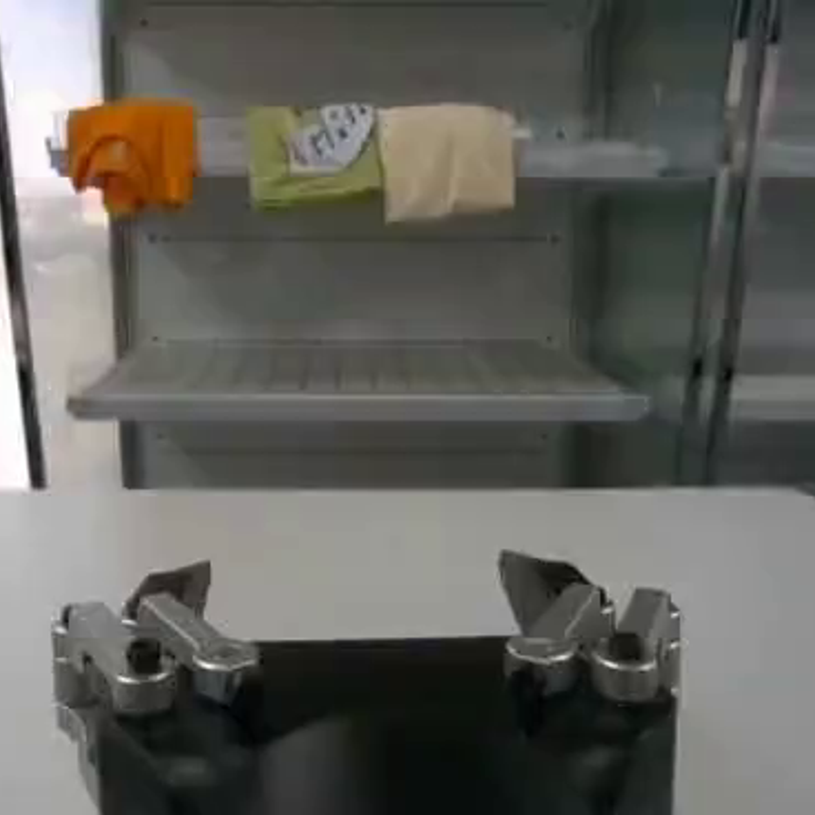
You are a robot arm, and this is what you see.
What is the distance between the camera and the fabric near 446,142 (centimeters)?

Approx. 103.6 centimeters

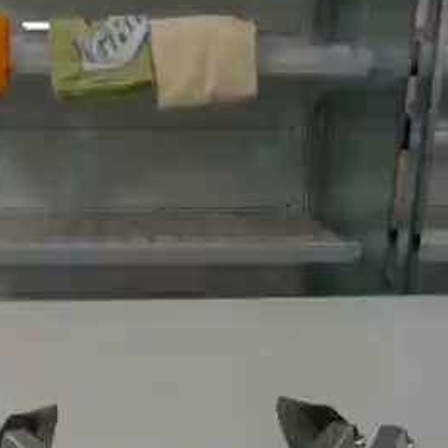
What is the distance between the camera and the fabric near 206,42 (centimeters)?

Approx. 101.4 centimeters

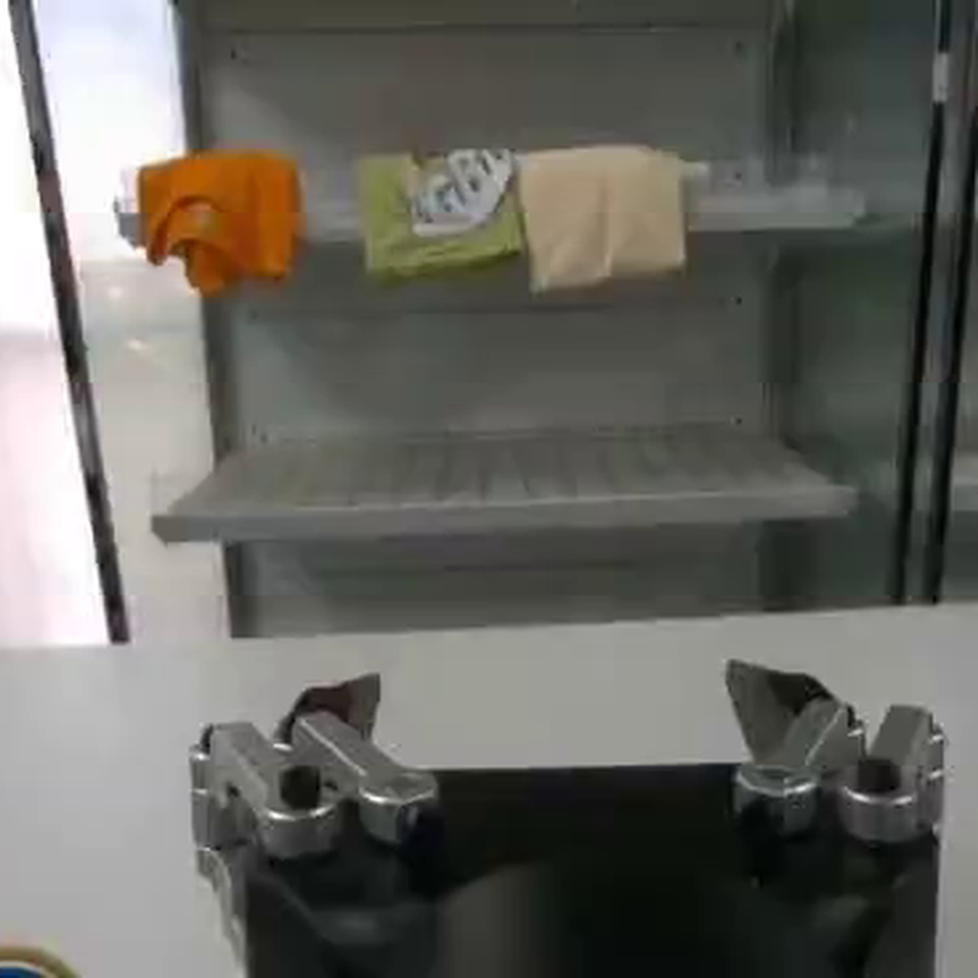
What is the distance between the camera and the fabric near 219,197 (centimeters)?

Approx. 100.4 centimeters

